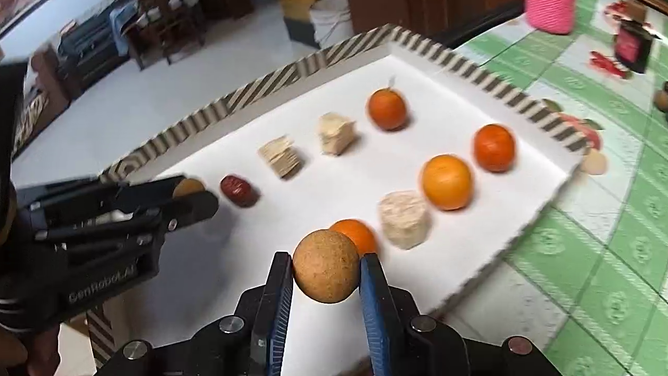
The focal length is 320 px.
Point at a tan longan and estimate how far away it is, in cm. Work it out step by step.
Pixel: (326, 265)
Edge pixels: (326, 229), (326, 303)
Size in pixels = 303 - 229 = 74 px
True size: about 2.7 cm
Depth = focal length * true size / size in pixels = 320 * 2.7 / 74 = 11.7 cm
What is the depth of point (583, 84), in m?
0.247
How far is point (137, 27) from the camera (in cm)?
268.8
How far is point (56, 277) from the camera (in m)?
0.085
